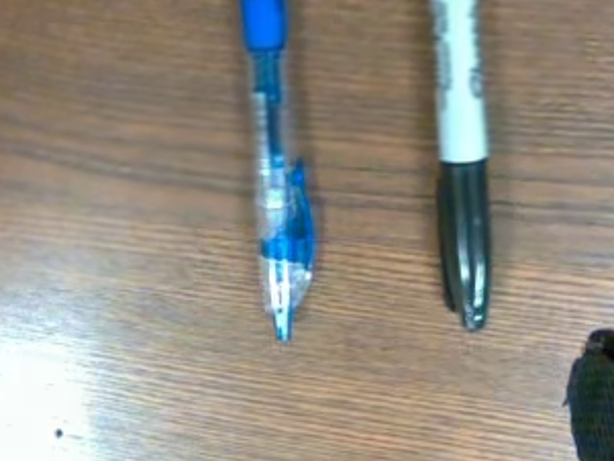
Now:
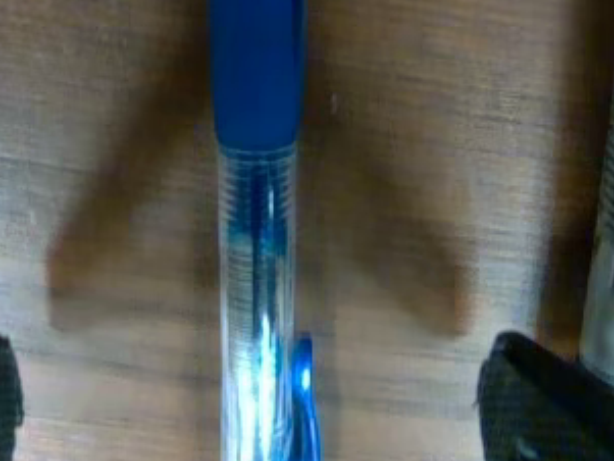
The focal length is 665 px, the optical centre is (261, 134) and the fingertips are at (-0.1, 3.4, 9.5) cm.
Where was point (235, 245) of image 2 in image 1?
[256, 98]
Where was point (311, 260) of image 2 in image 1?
[301, 115]
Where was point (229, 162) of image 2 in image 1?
[252, 60]
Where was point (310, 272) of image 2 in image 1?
[301, 124]
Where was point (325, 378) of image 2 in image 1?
[313, 187]
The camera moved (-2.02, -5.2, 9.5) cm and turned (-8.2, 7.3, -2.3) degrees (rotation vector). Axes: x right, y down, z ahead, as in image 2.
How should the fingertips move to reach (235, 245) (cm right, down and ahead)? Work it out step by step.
Same point in image 1: (256, 98)
Lens distortion: small
With the camera's turn undone = (256, 98) rotated by (8.2, -7.3, 2.3) degrees = (173, -2)
Disparity in y = -2 - 245 = -247 px
Pixels from centre = -2 - 134 = -136 px
Depth = (focal length * move down - pixels from centre * move ahead) / disparity = (665 * (-5.2) - (-136) * 9.5) / (-247) = (-3458 - (-1292)) / (-247) = -2166 / (-247) = 8.8 cm
Right of the camera = (x - centre x) * depth / focal length = (235 - 261) * 8.8 / 665 = -0.3 cm
Down from the camera = (y - centre y) * depth / focal length = (245 - 134) * 8.8 / 665 = 1.5 cm
From the fingertips = (right, down, depth) - fingertips = (-0.3, 1.5, 8.8) - (-0.1, 3.4, 9.5) = (-0.2, -1.9, -0.7) cm
Between the fingers? no
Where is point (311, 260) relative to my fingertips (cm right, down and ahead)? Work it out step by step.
Same point in image 1: (301, 115)
Lens distortion: small
With the camera's turn undone = (301, 115) rotated by (8.2, -7.3, 2.3) degrees = (219, 19)
Disparity in y = 19 - 260 = -241 px
Pixels from centre = 19 - 134 = -115 px
Depth = (focal length * move down - pixels from centre * move ahead) / disparity = (665 * (-5.2) - (-115) * 9.5) / (-241) = (-3458 - (-1092.5)) / (-241) = -2365.5 / (-241) = 9.8 cm
Right of the camera = (x - centre x) * depth / focal length = (311 - 261) * 9.8 / 665 = 0.7 cm
Down from the camera = (y - centre y) * depth / focal length = (260 - 134) * 9.8 / 665 = 1.9 cm
From the fingertips = (right, down, depth) - fingertips = (0.7, 1.9, 9.8) - (-0.1, 3.4, 9.5) = (0.8, -1.5, 0.3) cm
Between the fingers? maybe
